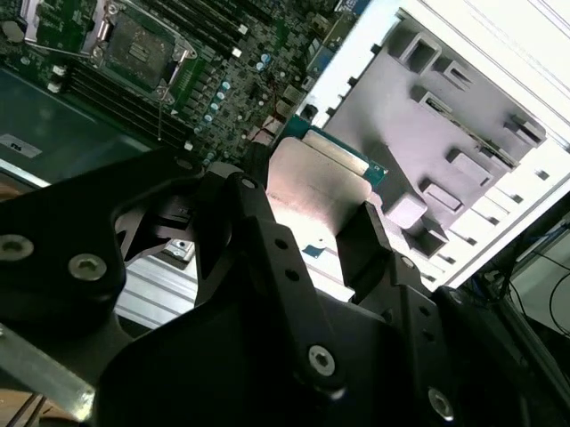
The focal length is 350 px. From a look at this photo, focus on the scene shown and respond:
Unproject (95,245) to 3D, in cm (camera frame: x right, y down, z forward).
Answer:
(-3.7, 0.7, 6.9)

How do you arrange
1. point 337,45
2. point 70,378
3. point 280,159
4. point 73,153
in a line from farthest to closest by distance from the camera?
point 73,153 > point 337,45 > point 280,159 > point 70,378

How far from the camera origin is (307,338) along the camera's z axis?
6.6 centimetres

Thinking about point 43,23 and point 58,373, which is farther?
point 43,23

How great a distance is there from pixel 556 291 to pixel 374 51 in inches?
60.48

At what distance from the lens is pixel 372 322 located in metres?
0.089

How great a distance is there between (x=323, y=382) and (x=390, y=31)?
382mm

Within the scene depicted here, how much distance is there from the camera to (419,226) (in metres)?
0.470

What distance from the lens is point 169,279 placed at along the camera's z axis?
1.725 feet

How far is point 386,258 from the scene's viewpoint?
12.7 cm

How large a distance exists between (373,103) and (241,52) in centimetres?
15.3

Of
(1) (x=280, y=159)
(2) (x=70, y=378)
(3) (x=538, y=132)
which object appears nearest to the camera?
(2) (x=70, y=378)

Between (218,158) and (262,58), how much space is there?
12.5 cm

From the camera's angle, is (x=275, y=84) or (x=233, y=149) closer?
(x=275, y=84)

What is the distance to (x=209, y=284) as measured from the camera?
0.327 ft

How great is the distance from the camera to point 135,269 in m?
0.517

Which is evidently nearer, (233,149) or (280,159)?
(280,159)

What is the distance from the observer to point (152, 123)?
1.298ft

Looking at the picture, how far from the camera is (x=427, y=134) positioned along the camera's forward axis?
40.7 centimetres

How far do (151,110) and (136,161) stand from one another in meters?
0.324

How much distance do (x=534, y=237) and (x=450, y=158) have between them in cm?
107.4

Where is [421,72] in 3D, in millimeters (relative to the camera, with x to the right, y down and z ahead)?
(133, -134, 339)

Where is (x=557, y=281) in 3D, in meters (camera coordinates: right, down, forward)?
(1.089, 0.282, 1.386)
